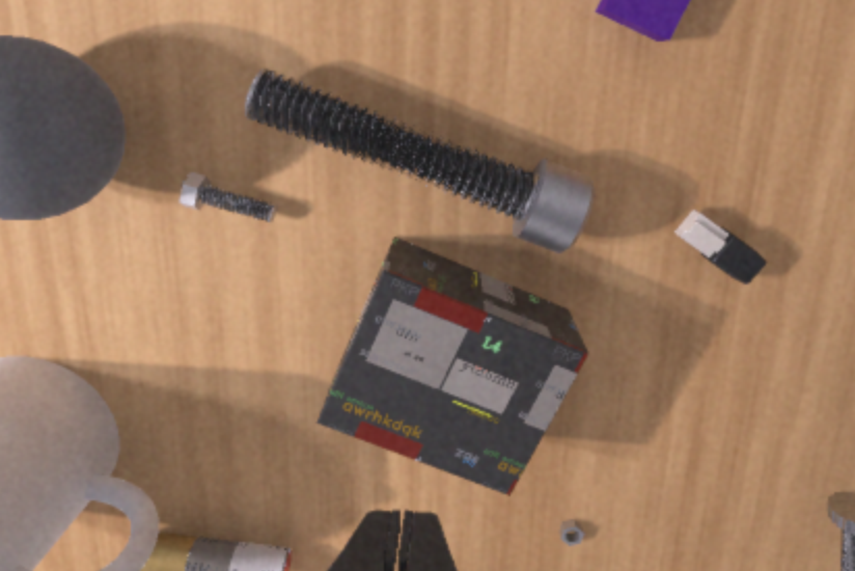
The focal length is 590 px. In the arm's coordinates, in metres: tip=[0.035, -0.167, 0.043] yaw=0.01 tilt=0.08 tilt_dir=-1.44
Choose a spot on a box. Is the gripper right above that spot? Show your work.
Box: at (453, 368)
Where the gripper would land: (421, 346)
Error right in the image ≈ 0.012 m
Error up in the image ≈ -0.008 m
Image right, in the arm's axes = (cos(yaw), sin(yaw)) = (cos(0.01), sin(0.01)) = (1.000, 0.010)
Image up, in the arm's axes = (-sin(yaw), cos(yaw)) = (-0.010, 1.000)
Move = error right × image right + error up × image up = 0.012 × (1.000, 0.010) + (-0.008) × (-0.010, 1.000) = (0.012, -0.008) m
Goal = tip + move = (0.035, -0.167) + (0.012, -0.008) = (0.047, -0.175) m
Distance to move = √(0.012² + (-0.008)²) = 0.014 m
Lined up (within 0.02 m)? 0.014 < 0.02, so yes
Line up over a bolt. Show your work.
Bolt: at (528, 196)
Where the gripper would land: (421, 346)
Error right in the image ≈ 0.038 m
Error up in the image ≈ 0.052 m
Image right, in the arm's axes = (cos(yaw), sin(yaw)) = (cos(0.01), sin(0.01)) = (1.000, 0.010)
Image up, in the arm's axes = (-sin(yaw), cos(yaw)) = (-0.010, 1.000)
Move = error right × image right + error up × image up = 0.038 × (1.000, 0.010) + 0.052 × (-0.010, 1.000) = (0.037, 0.052) m
Goal = tip + move = (0.035, -0.167) + (0.037, 0.052) = (0.072, -0.115) m
Distance to move = √(0.037² + 0.052²) = 0.064 m
Lined up before moving (within 0.02 m)? 0.064 ≥ 0.02, so no
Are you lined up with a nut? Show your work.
Nut: at (571, 536)
Where the gripper would land: (421, 346)
Error right in the image ≈ 0.070 m
Error up in the image ≈ -0.116 m
Image right, in the arm's axes = (cos(yaw), sin(yaw)) = (cos(0.01), sin(0.01)) = (1.000, 0.010)
Image up, in the arm's axes = (-sin(yaw), cos(yaw)) = (-0.010, 1.000)
Move = error right × image right + error up × image up = 0.070 × (1.000, 0.010) + (-0.116) × (-0.010, 1.000) = (0.071, -0.115) m
Goal = tip + move = (0.035, -0.167) + (0.071, -0.115) = (0.106, -0.282) m
Distance to move = √(0.071² + (-0.115)²) = 0.135 m
Lined up (within 0.02 m)? 0.135 ≥ 0.02, so no
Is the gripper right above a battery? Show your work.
Battery: at (218, 563)
Where the gripper would land: (421, 346)
Error right in the image ≈ -0.090 m
Error up in the image ≈ -0.121 m
Image right, in the arm's axes = (cos(yaw), sin(yaw)) = (cos(0.01), sin(0.01)) = (1.000, 0.010)
Image up, in the arm's axes = (-sin(yaw), cos(yaw)) = (-0.010, 1.000)
Move = error right × image right + error up × image up = -0.090 × (1.000, 0.010) + (-0.121) × (-0.010, 1.000) = (-0.089, -0.122) m
Goal = tip + move = (0.035, -0.167) + (-0.089, -0.122) = (-0.054, -0.289) m
Distance to move = √((-0.089)² + (-0.122)²) = 0.151 m
Lined up (within 0.02 m)? 0.151 ≥ 0.02, so no
